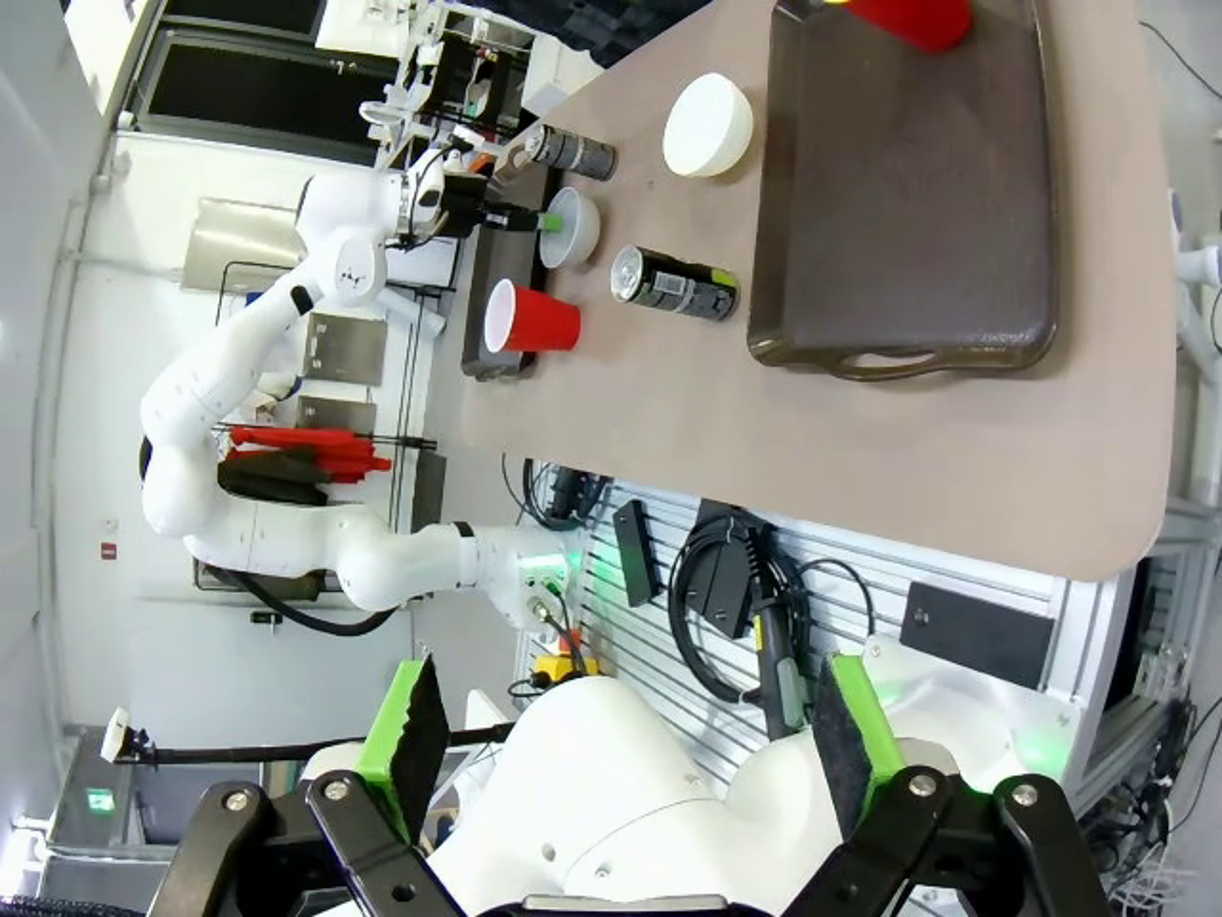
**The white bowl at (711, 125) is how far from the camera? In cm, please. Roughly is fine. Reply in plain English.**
The camera sees the white bowl at (711, 125) at a depth of 61 centimetres.

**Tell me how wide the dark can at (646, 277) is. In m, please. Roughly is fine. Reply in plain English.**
To grasp the dark can at (646, 277), the gripper must open about 0.04 metres.

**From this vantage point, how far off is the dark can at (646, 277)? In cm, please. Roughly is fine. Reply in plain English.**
Measured from the camera, the dark can at (646, 277) is 59 centimetres away.

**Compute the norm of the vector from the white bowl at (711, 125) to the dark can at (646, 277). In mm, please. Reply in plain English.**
A straight line from the white bowl at (711, 125) to the dark can at (646, 277) would be 184 millimetres long.

